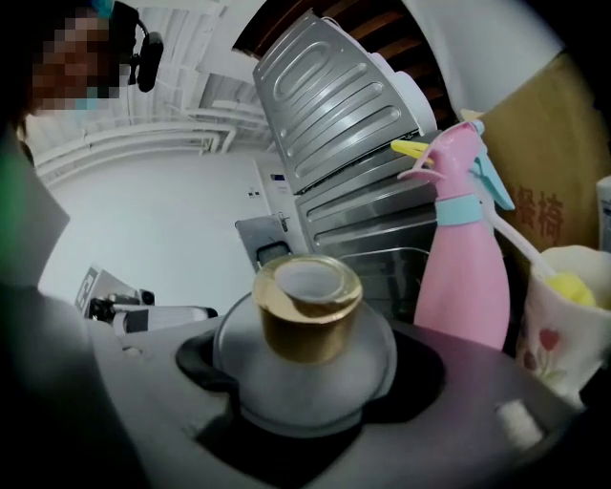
**Question:** what depth is point (283, 157) at
Reply in plain English.
**Answer:** Close to 0.54 m.

**Question:** is point (250, 215) more distant from the lens than point (298, 152)
Write 1 for yes and 0 for no.
**Answer:** 1

**Question:** What's the distance to point (255, 208) from the camera position? Reply in plain English.
**Answer:** Around 2.02 m.

